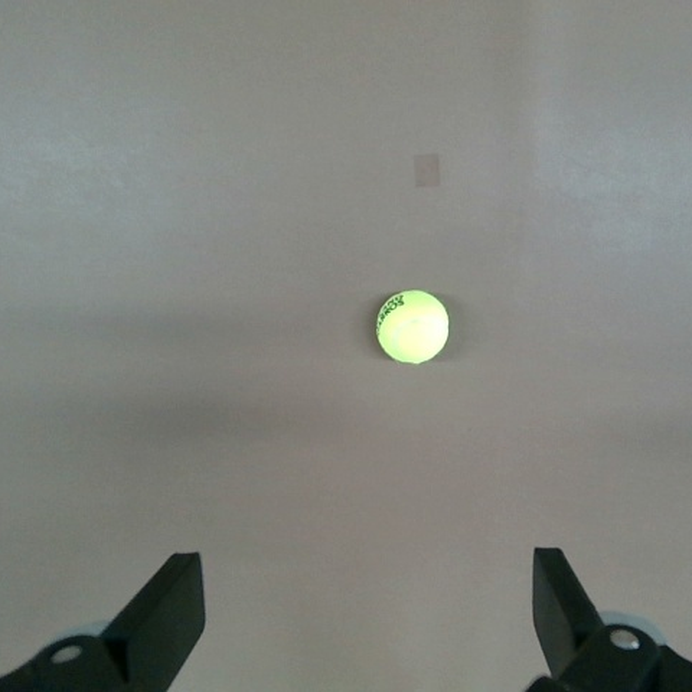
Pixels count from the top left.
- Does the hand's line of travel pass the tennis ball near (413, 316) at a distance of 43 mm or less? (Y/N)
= N.
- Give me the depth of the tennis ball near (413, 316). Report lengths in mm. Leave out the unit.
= 499
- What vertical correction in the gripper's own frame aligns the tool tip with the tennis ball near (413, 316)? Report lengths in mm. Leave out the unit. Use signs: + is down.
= -64
